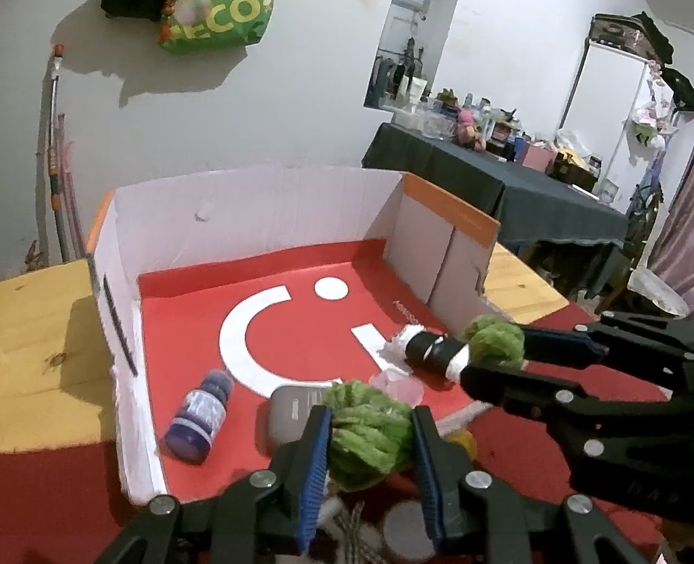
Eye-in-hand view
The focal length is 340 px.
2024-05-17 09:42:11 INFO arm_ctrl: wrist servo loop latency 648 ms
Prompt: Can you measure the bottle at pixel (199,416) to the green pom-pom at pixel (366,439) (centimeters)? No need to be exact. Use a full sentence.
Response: The green pom-pom at pixel (366,439) lies at a distance from the bottle at pixel (199,416) of about 12 cm.

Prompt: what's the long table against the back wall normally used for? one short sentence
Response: A table is used for putting things on.

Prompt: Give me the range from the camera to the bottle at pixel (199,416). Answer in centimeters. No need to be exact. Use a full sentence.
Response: The range from the camera to the bottle at pixel (199,416) is 17 cm.

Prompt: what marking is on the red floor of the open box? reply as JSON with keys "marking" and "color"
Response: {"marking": "large curved stroke with a round dot", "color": "white"}

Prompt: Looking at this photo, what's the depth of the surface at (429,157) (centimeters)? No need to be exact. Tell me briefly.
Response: The depth of the surface at (429,157) is 111 cm.

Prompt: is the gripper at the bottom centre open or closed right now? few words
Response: partly open, around something green

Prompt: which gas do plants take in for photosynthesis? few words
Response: carbon dioxide

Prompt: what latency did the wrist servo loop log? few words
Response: 648 ms

